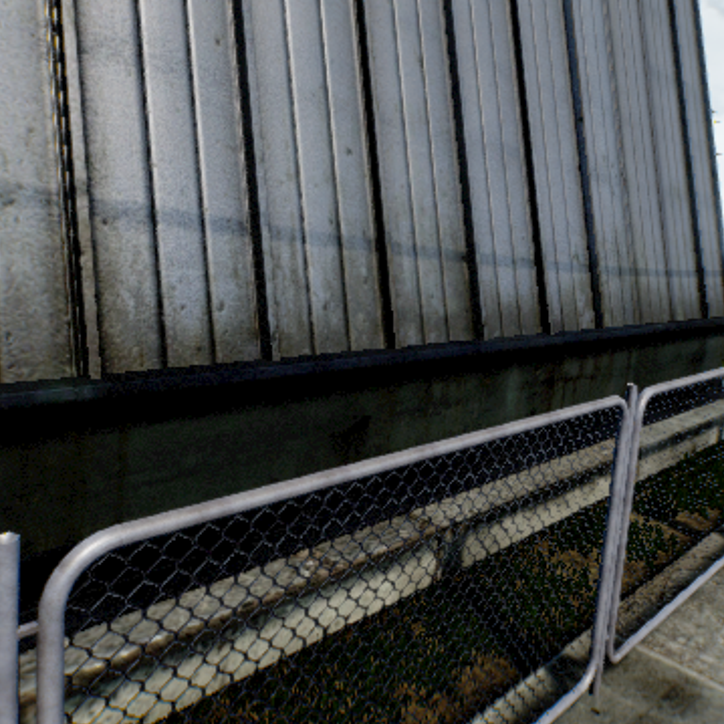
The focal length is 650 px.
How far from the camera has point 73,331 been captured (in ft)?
13.9

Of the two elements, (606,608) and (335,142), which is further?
(335,142)

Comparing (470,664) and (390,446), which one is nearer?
(470,664)

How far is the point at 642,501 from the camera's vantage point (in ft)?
27.3

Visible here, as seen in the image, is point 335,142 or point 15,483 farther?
point 335,142

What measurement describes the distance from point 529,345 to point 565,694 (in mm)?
4053

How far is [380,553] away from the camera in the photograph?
5429 millimetres

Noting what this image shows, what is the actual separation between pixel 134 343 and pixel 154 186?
1164 millimetres

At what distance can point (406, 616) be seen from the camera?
19.0 ft

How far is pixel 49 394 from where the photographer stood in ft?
12.8

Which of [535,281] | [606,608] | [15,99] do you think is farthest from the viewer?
[535,281]

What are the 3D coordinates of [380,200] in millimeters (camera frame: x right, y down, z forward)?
(176, -1578, 6148)

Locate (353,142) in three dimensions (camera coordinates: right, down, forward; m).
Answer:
(-0.08, -2.13, 6.07)

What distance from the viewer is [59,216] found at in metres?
4.19

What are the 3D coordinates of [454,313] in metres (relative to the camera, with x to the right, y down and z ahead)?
(1.01, -0.55, 7.01)

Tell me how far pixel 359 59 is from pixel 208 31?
1.71 m

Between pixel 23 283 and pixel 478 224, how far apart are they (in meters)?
4.97

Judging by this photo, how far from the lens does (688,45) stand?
12730 mm

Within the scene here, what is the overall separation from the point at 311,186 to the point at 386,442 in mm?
2577

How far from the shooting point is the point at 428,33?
694cm

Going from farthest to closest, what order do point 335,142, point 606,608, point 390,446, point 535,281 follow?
point 535,281 > point 390,446 > point 335,142 > point 606,608

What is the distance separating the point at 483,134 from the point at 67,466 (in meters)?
5.81

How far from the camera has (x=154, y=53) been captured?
4.68 m
